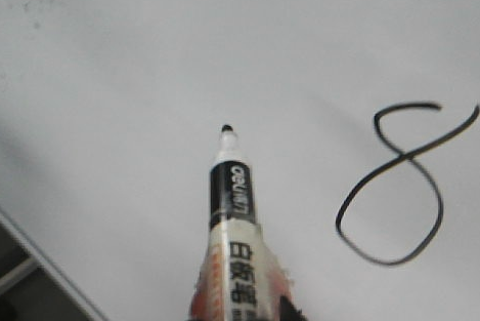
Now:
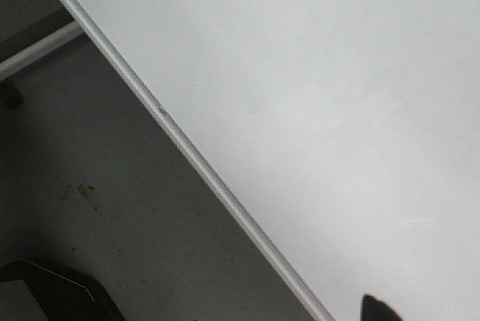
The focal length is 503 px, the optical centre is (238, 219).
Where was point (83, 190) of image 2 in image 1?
out of view
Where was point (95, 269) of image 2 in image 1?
out of view
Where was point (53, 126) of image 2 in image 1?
out of view
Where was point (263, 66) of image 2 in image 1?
out of view
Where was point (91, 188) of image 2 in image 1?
out of view
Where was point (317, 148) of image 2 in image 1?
out of view
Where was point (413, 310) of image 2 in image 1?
out of view
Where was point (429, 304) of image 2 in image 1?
out of view
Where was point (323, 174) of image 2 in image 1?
out of view
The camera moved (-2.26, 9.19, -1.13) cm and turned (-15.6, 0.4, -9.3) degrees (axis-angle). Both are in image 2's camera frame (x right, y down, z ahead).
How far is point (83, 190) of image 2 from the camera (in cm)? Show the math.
Same point in image 1: out of view, so can't triangulate
Depth ≈ 115.8 cm
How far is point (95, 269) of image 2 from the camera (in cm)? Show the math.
Same point in image 1: out of view, so can't triangulate
Depth ≈ 110.6 cm
